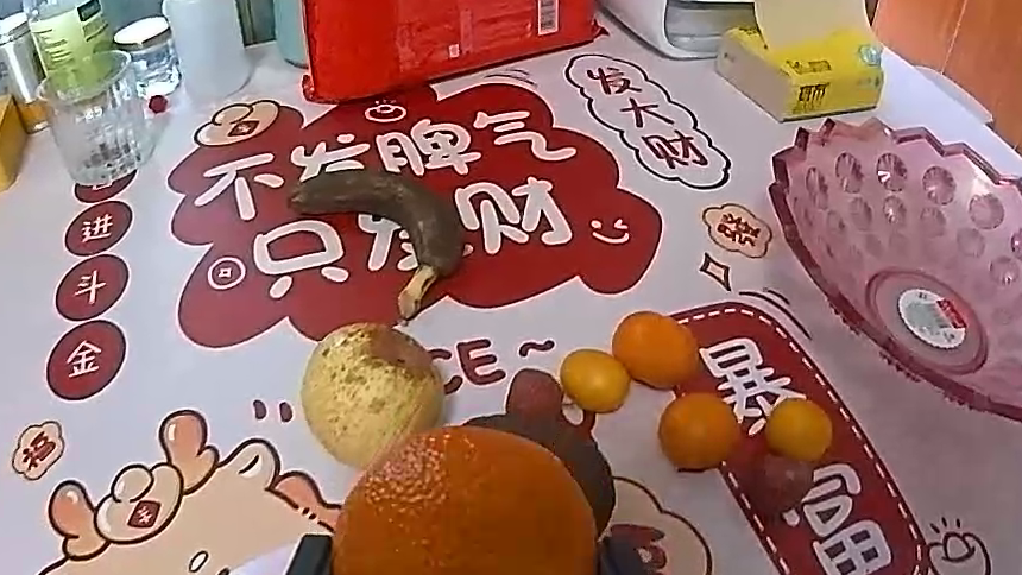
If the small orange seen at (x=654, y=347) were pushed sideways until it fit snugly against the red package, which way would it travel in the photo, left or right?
Left
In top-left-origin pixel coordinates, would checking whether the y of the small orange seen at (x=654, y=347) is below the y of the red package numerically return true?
No
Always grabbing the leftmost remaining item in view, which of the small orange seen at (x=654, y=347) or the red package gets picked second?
The small orange
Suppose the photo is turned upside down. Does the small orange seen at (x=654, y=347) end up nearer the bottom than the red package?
No
